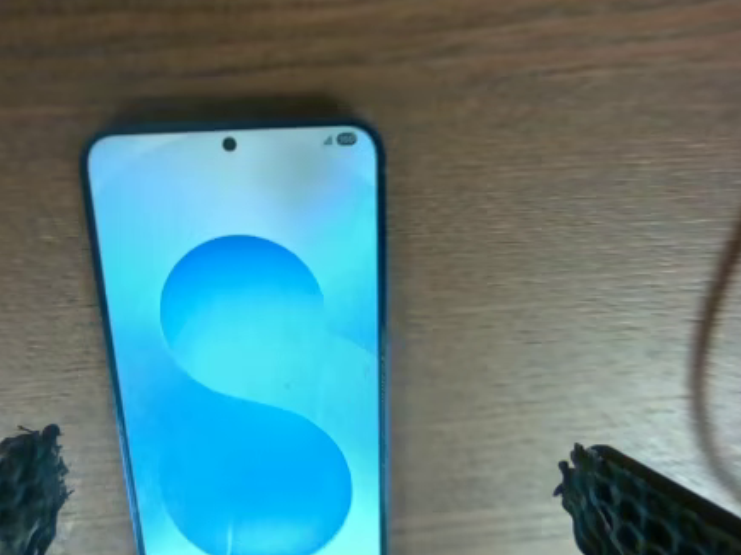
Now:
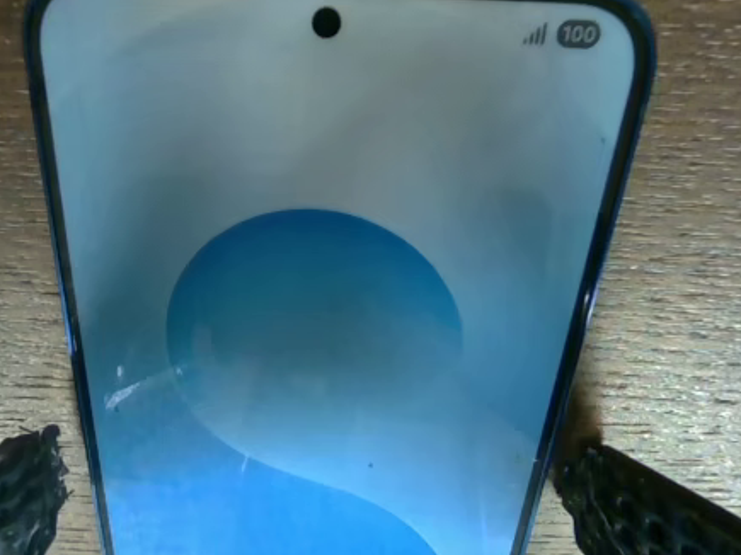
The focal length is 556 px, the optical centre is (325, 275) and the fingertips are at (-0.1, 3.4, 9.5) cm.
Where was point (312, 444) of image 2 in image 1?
[249, 378]
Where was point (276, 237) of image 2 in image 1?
[217, 256]
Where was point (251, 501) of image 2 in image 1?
[218, 424]
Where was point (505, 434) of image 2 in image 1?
[359, 355]
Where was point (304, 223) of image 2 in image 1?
[231, 247]
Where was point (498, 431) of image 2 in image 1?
[355, 354]
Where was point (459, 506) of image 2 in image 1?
[343, 408]
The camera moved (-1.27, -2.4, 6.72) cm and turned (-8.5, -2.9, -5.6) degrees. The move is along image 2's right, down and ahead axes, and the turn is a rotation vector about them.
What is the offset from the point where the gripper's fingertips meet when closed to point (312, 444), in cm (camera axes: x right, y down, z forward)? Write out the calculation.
Same point in image 1: (249, 378)
Lens distortion: small
Without the rotation = (249, 378) rotated by (8.5, 2.9, 5.6) degrees = (273, 288)
Disparity in y = 288 − 444 = -156 px
Pixels from centre = 288 − 275 = 13 px
Depth = (focal length × move down − pixels from centre × move ahead) ÷ disparity = (556 × (-2.4) − 13 × 6.72) ÷ (-156) = (-1334.4 − 87.36) ÷ (-156) = -1421.76 ÷ (-156) = 9.1 cm
Right of the camera = (x − centre x) × depth ÷ focal length = (312 − 325) × 9.1 ÷ 556 = -0.2 cm
Down from the camera = (y − centre y) × depth ÷ focal length = (444 − 275) × 9.1 ÷ 556 = 2.8 cm
From the fingertips = (right, down, depth) − fingertips = (-0.2, 2.8, 9.1) − (-0.1, 3.4, 9.5) = (-0.1, -0.6, -0.4) cm
Between the fingers? yes
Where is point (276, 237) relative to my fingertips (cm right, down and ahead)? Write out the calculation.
Same point in image 1: (217, 256)
Lens distortion: small
Without the rotation = (217, 256) rotated by (8.5, 2.9, 5.6) degrees = (251, 164)
Disparity in y = 164 − 237 = -73 px
Pixels from centre = 164 − 275 = -111 px
Depth = (focal length × move down − pixels from centre × move ahead) ÷ disparity = (556 × (-2.4) − (-111) × 6.72) ÷ (-73) = (-1334.4 − (-745.92)) ÷ (-73) = -588.48 ÷ (-73) = 8.1 cm
Right of the camera = (x − centre x) × depth ÷ focal length = (276 − 325) × 8.1 ÷ 556 = -0.7 cm
Down from the camera = (y − centre y) × depth ÷ focal length = (237 − 275) × 8.1 ÷ 556 = -0.6 cm
From the fingertips = (right, down, depth) − fingertips = (-0.7, -0.6, 8.1) − (-0.1, 3.4, 9.5) = (-0.6, -4.0, -1.4) cm
Between the fingers? no
